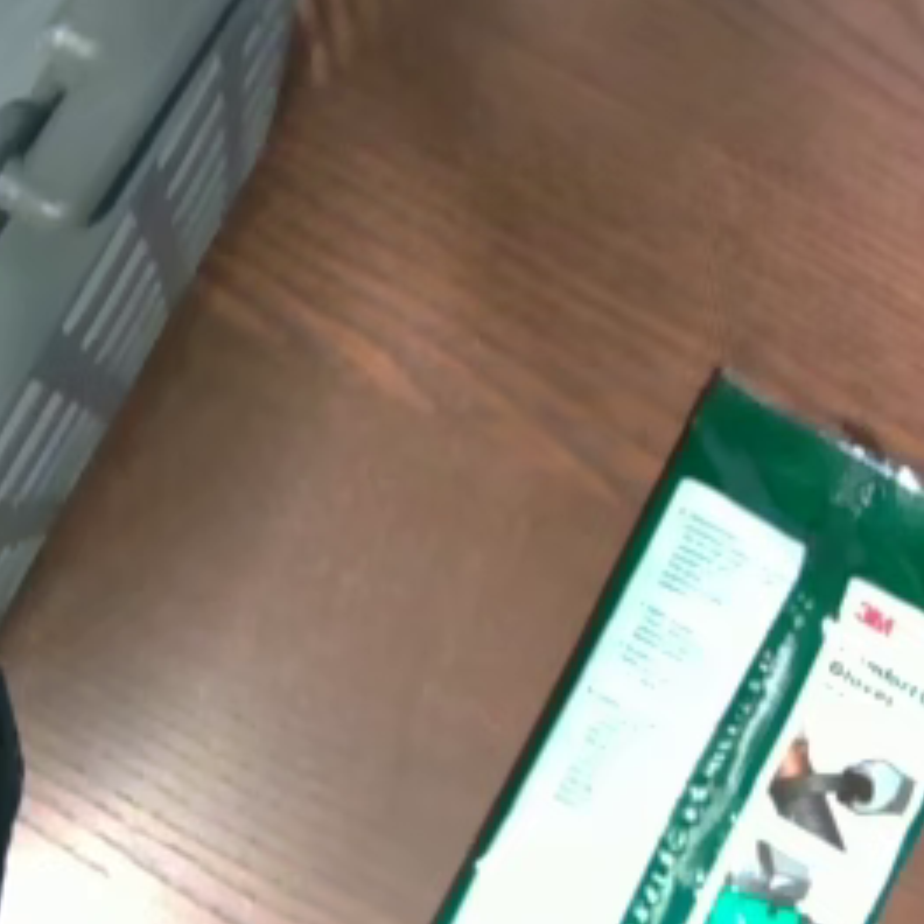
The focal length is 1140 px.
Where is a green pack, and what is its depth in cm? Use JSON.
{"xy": [708, 817], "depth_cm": 38.2}
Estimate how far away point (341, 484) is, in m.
0.40
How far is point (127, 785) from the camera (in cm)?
37.0
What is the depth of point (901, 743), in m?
0.40
